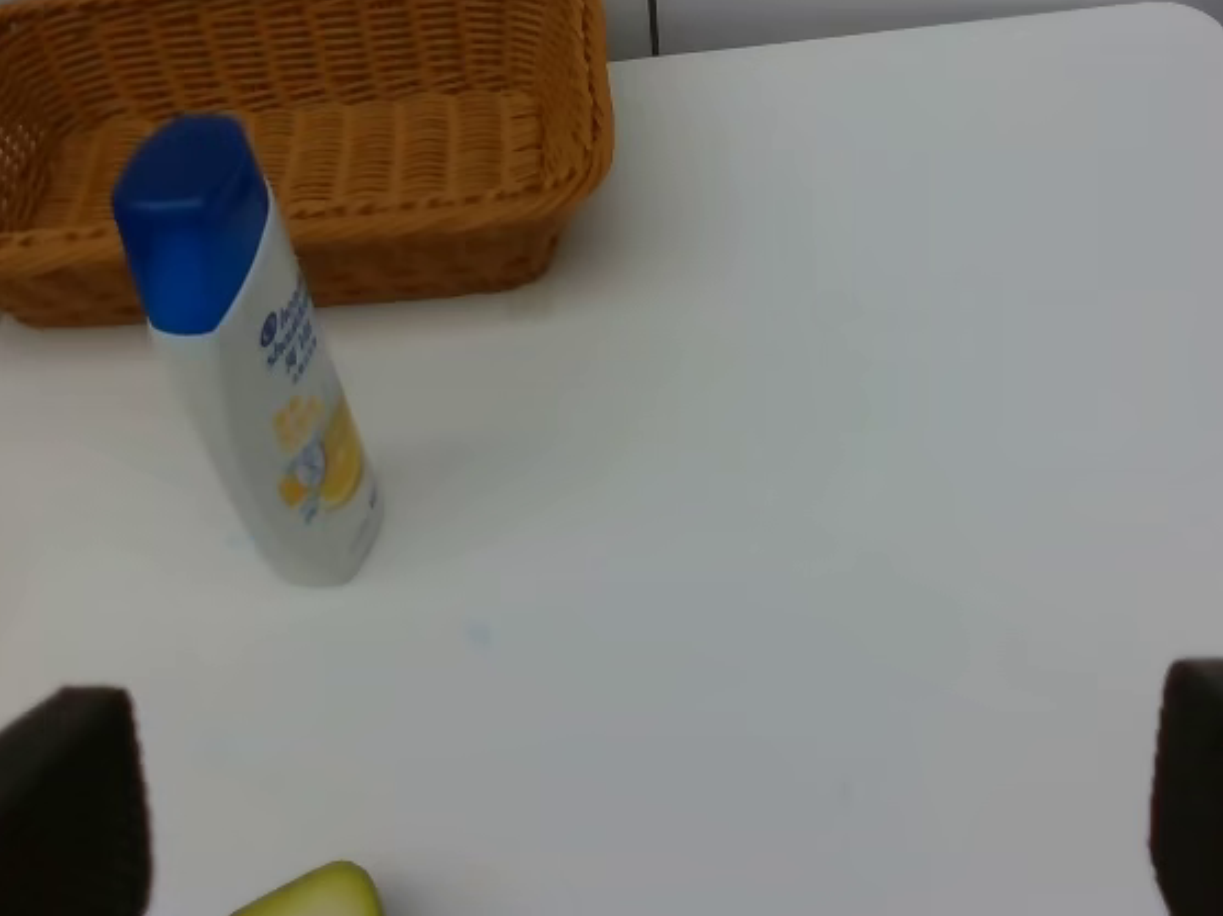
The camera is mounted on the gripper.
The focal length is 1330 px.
To grasp the tube, the gripper must open about 0.05 m.
